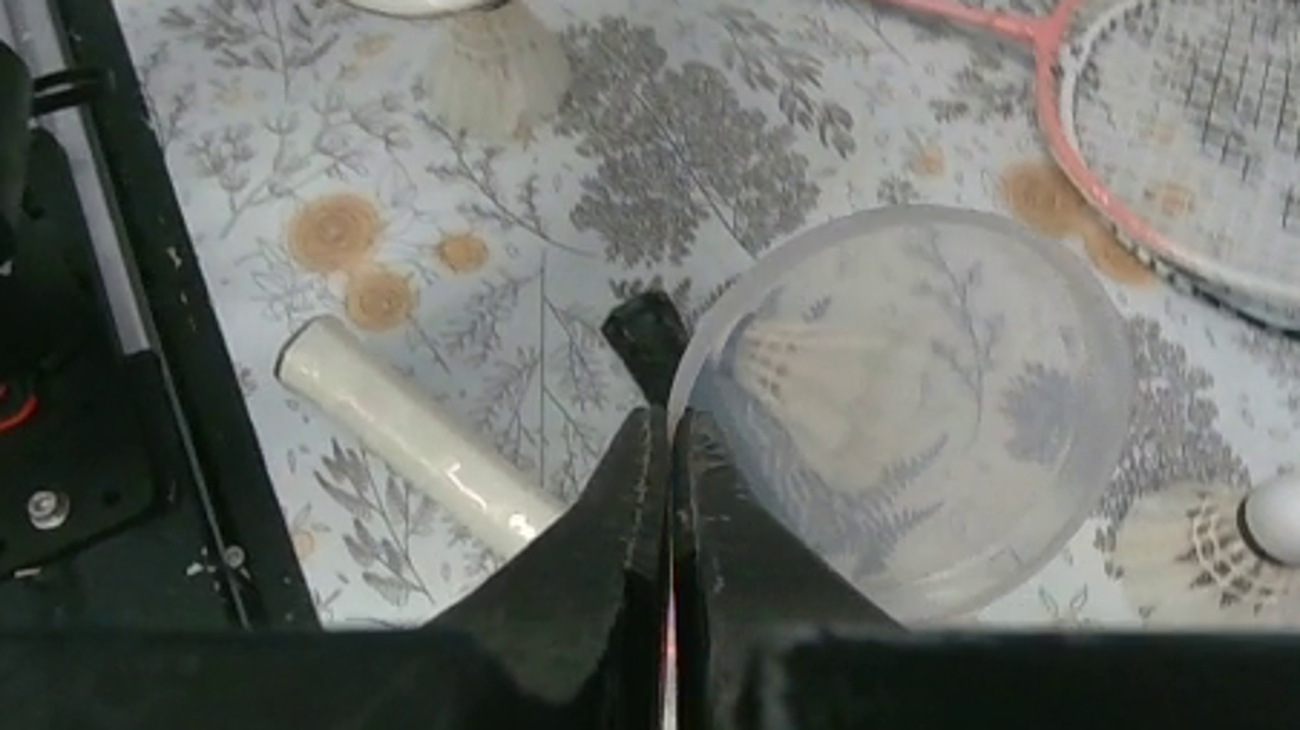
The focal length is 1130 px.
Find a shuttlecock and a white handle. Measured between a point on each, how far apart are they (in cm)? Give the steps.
Shuttlecock: pixel (1206, 556), depth ≈ 36.3 cm
White handle: pixel (326, 363), depth ≈ 38.8 cm
Gap in the image plane ≈ 29.9 cm
Depth gap = 38.8 − 36.3 = 2.5 cm
Straight-line distance = √(gap in the image plane² + depth gap²) = √(29.9² + 2.5²) = 30.0 cm
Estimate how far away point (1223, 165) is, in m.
0.490
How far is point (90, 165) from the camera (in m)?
0.488
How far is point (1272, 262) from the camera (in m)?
0.459
